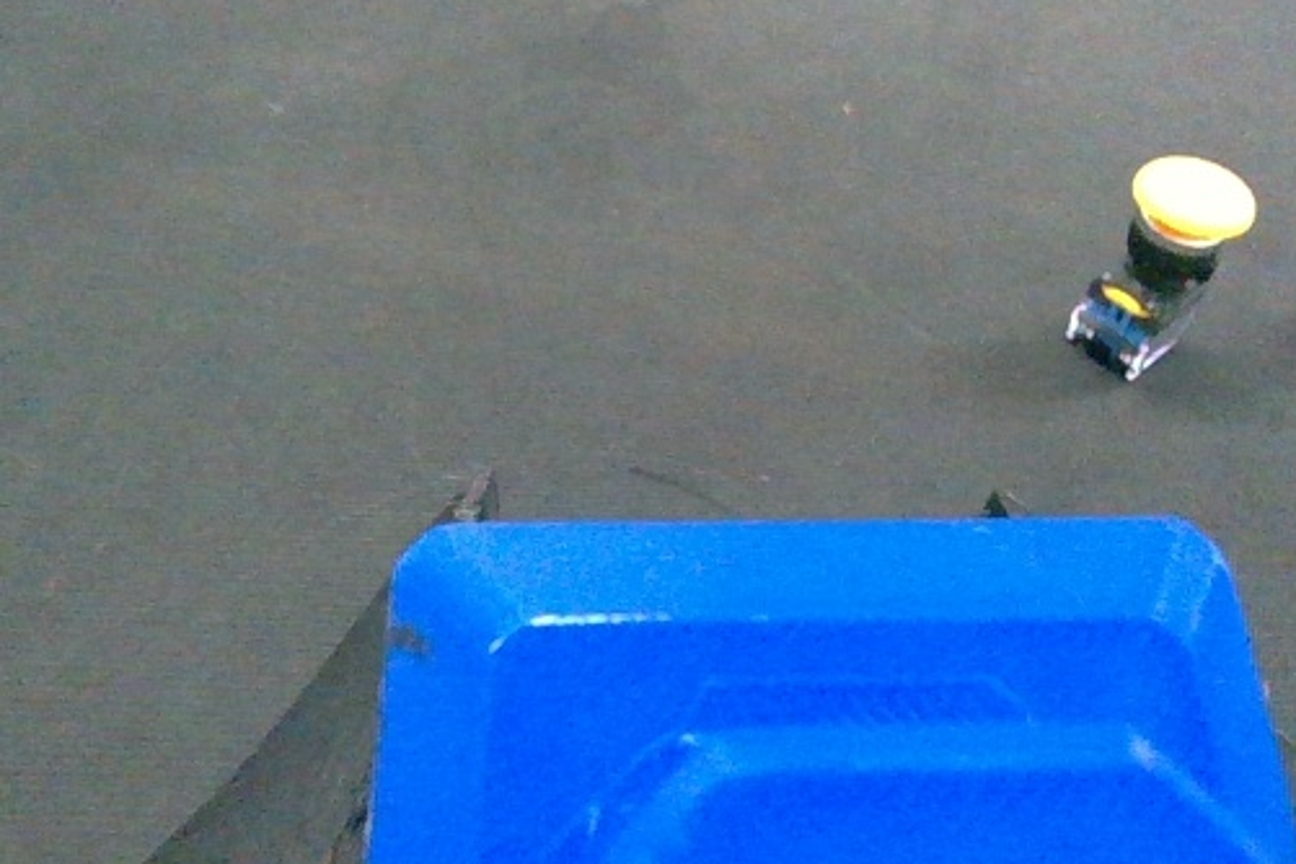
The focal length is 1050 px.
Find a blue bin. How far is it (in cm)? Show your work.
Position in the image: (826, 720)
Edges: (378, 708), (1268, 708)
Span in pixels = 1268 - 378 = 890 px
Real span ≈ 5.2 cm
Depth = focal length · real span / span in pixels = 1050 · 5.2 / 890 = 6.1 cm
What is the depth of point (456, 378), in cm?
39.3
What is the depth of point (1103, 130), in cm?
52.5
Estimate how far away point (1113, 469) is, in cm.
36.7
